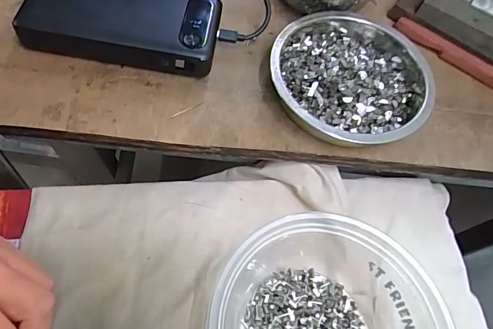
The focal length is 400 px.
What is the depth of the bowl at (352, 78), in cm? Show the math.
Edges: (270, 78), (434, 79)
Actual span ≈ 12.8 cm
Span in pixels = √((434 − 270)² + (79 − 78)²) = 164 px
Depth = focal length × actual span ÷ span in pixels = 400 × 12.8 ÷ 164 = 31.2 cm
